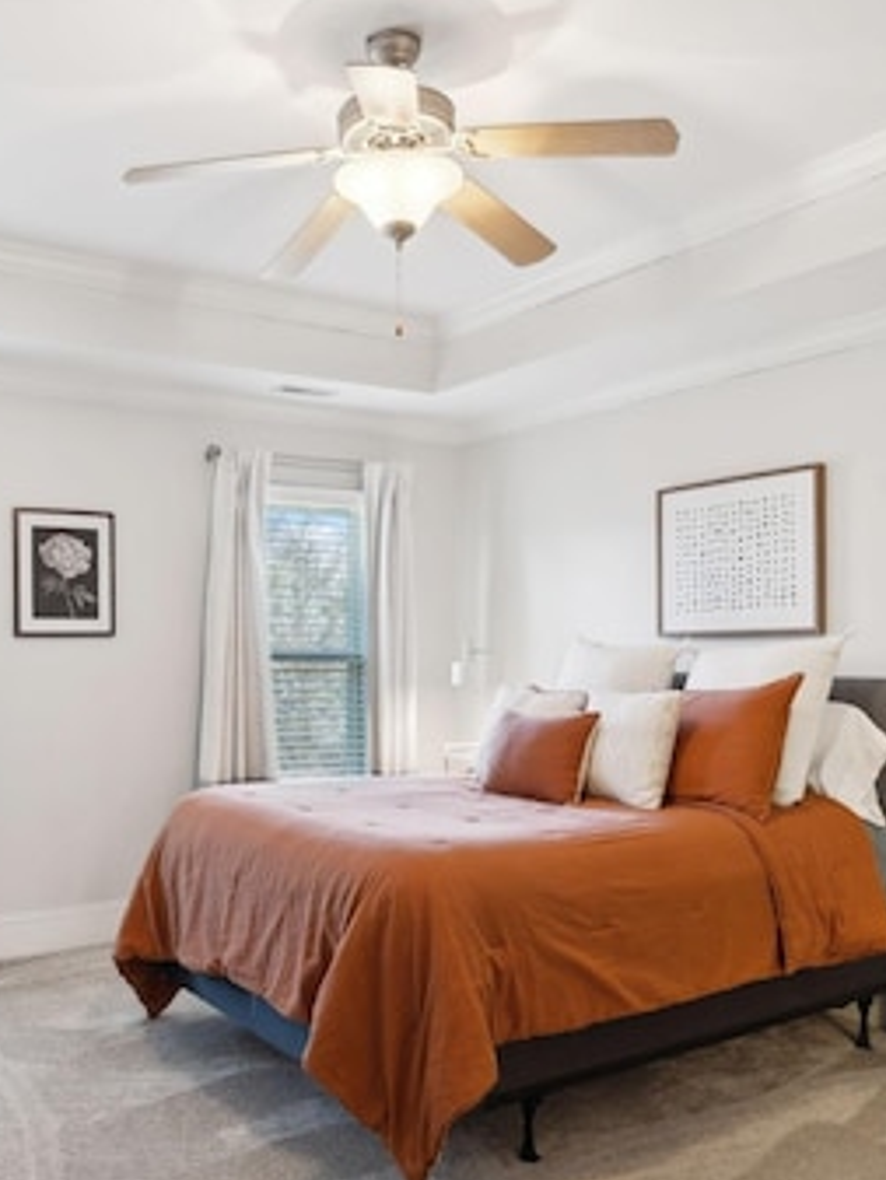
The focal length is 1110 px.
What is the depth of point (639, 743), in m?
3.508
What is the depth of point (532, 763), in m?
3.625
